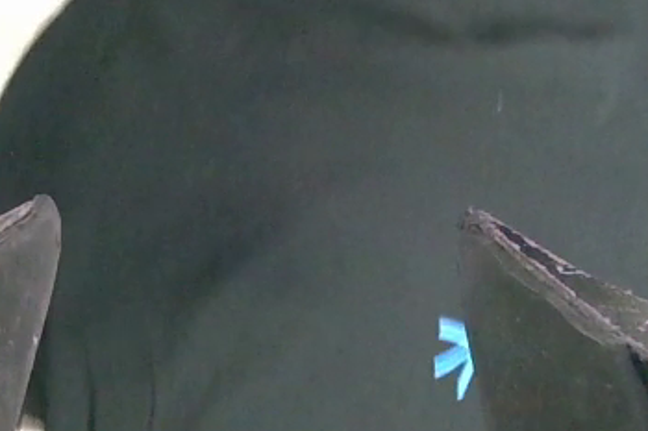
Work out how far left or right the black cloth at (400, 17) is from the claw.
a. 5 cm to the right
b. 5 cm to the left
a

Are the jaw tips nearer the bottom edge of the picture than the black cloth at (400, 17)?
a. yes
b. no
a

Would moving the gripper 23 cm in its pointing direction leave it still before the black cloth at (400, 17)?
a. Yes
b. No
b

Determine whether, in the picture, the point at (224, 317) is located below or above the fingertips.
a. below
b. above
a

